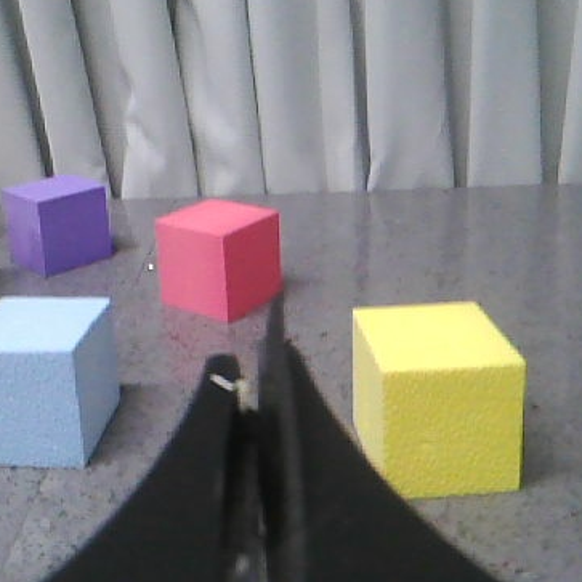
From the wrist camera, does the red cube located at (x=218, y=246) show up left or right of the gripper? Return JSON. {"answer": "left"}
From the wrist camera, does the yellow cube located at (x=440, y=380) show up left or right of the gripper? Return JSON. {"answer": "right"}
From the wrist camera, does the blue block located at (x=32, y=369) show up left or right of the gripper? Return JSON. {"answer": "left"}
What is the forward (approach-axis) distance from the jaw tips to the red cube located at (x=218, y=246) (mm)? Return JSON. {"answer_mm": 359}
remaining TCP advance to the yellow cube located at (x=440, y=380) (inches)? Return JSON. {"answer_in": 7.0}
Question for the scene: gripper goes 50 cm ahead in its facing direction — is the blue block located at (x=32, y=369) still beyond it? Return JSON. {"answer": false}
